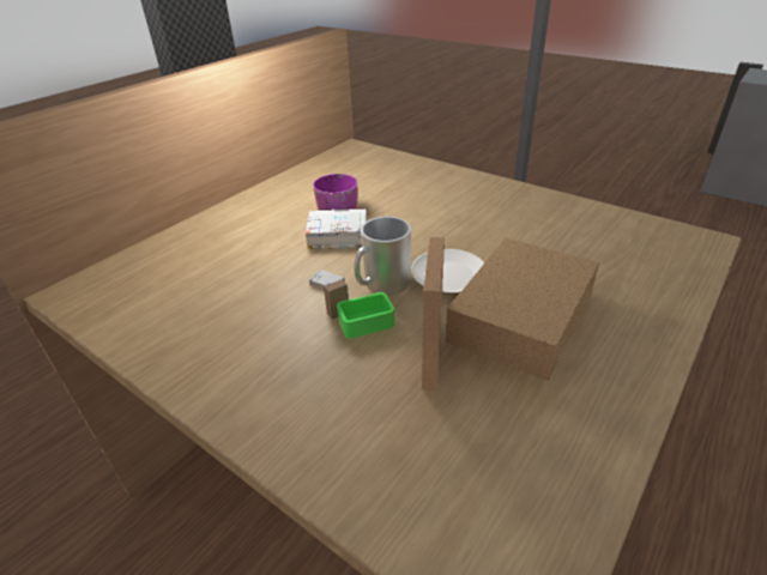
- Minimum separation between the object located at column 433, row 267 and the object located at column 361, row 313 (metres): 0.054m
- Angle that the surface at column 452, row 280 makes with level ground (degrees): 0 degrees
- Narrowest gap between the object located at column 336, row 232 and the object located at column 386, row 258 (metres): 0.085m
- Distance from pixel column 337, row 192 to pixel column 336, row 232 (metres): 0.194m
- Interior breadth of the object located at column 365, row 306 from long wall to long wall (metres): 0.046m
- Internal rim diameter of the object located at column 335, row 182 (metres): 0.092m
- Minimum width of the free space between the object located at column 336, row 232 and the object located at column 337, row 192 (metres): 0.016m
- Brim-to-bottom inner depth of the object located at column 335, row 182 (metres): 0.060m
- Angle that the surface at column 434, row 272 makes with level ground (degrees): 0 degrees
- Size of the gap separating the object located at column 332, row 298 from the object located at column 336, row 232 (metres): 0.185m
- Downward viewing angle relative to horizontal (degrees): 37 degrees
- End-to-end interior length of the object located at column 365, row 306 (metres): 0.073m
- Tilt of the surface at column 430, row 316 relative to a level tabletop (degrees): 90 degrees
